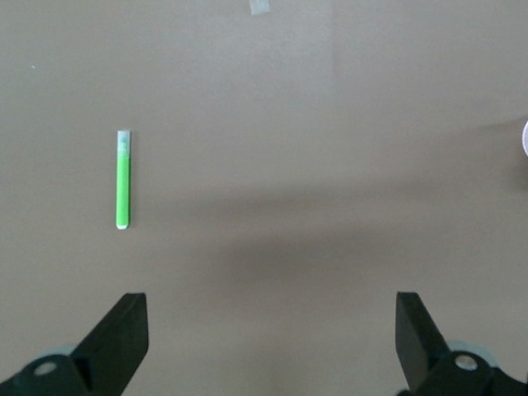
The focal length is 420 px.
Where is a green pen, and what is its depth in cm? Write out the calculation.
Pixel: (122, 181)
Opposite edges: (122, 229), (124, 130)
Span in the image = √((124 − 122)² + (229 − 130)²) = 99 px
Physical span ≈ 13.4 cm
Depth = focal length × physical span / span in the image = 420 × 13.4 / 99 = 56.8 cm
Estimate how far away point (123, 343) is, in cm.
13.0
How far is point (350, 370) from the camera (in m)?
0.60
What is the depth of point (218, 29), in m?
0.55
